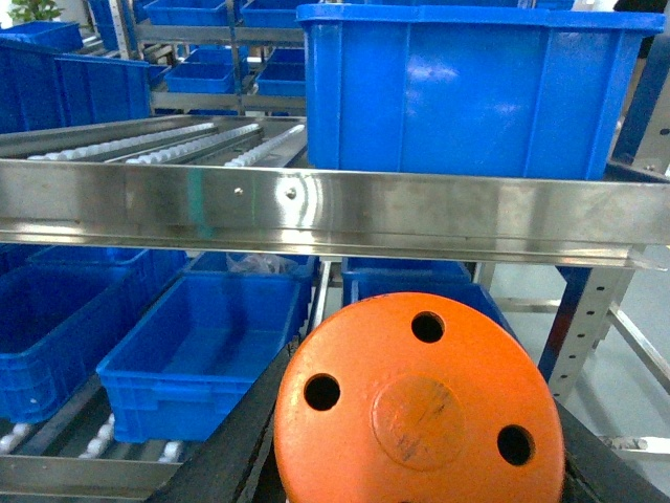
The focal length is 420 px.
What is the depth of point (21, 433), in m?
0.81
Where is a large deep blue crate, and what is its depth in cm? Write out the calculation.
Position in the image: (471, 88)
Edges: (306, 80), (625, 93)
Size in pixels = √((625 - 306)² + (93 - 80)²) = 319 px
Physical size ≈ 32.0 cm
Distance from the camera = focal length · physical size / size in pixels = 420 · 32.0 / 319 = 42.1 cm
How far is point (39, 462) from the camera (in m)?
0.74
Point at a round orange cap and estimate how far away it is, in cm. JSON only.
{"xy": [419, 402], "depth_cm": 6.4}
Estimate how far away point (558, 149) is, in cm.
43.8
